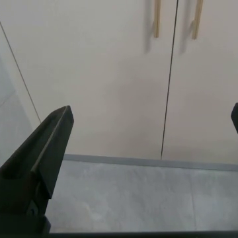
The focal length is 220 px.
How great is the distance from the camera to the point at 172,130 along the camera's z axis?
66.3 centimetres

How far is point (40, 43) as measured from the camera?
54.0 centimetres

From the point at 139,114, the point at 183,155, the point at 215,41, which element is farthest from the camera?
the point at 183,155

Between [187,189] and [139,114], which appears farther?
[187,189]

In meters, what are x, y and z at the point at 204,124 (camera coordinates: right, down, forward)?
(0.252, 0.015, 0.623)

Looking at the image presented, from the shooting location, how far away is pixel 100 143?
750 mm

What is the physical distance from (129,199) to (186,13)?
624 millimetres

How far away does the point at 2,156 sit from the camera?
24.10 inches

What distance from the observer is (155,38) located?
483 mm

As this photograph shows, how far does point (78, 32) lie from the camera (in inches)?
19.87

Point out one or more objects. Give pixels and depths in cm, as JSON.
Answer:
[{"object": "cabinet doors", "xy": [92, 79], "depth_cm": 58.4}]

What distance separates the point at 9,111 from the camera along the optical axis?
62.8 centimetres

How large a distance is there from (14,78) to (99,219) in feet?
1.707

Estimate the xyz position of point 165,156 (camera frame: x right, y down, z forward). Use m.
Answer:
(0.164, 0.133, 0.751)

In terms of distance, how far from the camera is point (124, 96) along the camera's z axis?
0.606m

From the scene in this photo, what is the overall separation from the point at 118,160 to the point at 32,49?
51.7cm

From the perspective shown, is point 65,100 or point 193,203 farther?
point 193,203

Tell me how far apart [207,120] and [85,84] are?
1.196 feet
